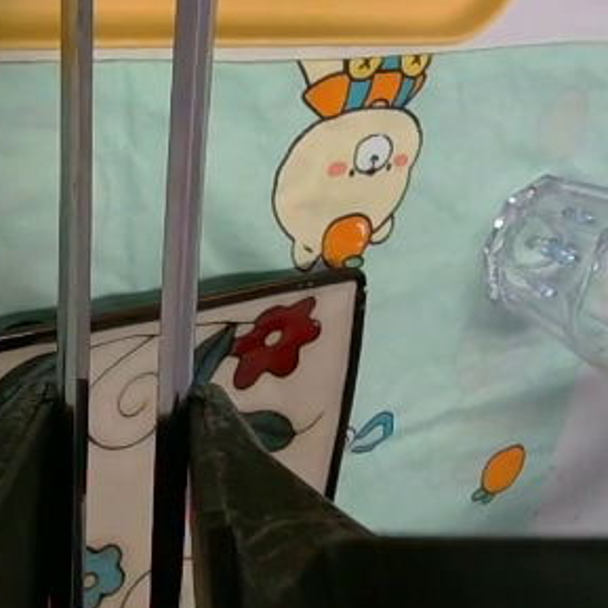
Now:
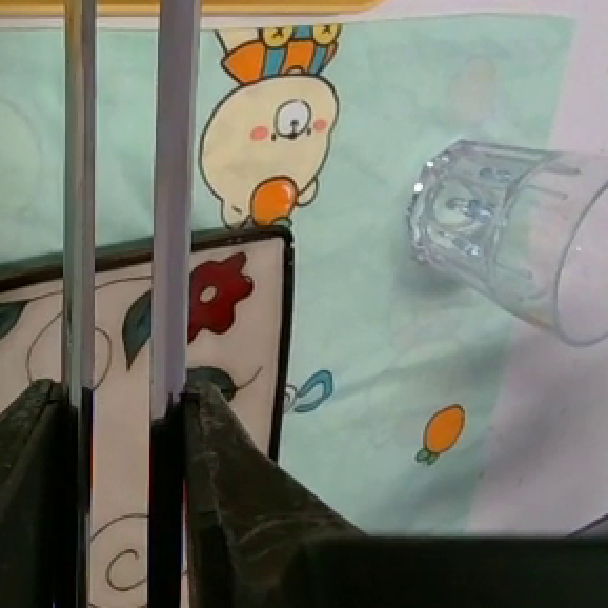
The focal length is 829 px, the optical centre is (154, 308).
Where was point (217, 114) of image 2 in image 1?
[295, 149]
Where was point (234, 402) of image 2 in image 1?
[292, 445]
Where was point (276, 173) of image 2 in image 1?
[351, 210]
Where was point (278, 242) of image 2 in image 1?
[351, 286]
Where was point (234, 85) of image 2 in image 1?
[314, 119]
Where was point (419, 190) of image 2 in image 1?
[499, 226]
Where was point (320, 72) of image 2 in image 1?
[406, 105]
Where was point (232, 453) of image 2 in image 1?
on the gripper
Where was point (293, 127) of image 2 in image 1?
[373, 162]
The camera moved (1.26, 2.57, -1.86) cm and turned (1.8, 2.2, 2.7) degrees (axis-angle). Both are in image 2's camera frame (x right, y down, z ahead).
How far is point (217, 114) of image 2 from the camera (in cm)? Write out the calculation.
In image 1: (295, 149)
Lens distortion: small
Without the rotation = (295, 149) rotated by (-1.8, -2.2, -2.7) degrees = (255, 171)
Parallax in y = 171 − 114 = 57 px
Pixels from centre = 171 − 308 = -137 px
Depth = (focal length × move down − pixels from centre × move ahead) / parallax = (829 × 2.57 − (-137) × (-1.86)) / 57 = (2130.53 − 254.82) / 57 = 1875.71 / 57 = 32.9 cm
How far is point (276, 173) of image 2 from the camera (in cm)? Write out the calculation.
In image 1: (351, 210)
Lens distortion: small
Without the rotation = (351, 210) rotated by (-1.8, -2.2, -2.7) degrees = (313, 229)
Parallax in y = 229 − 173 = 56 px
Pixels from centre = 229 − 308 = -79 px
Depth = (focal length × move down − pixels from centre × move ahead) / parallax = (829 × 2.57 − (-79) × (-1.86)) / 56 = (2130.53 − 146.94) / 56 = 1983.59 / 56 = 35.4 cm
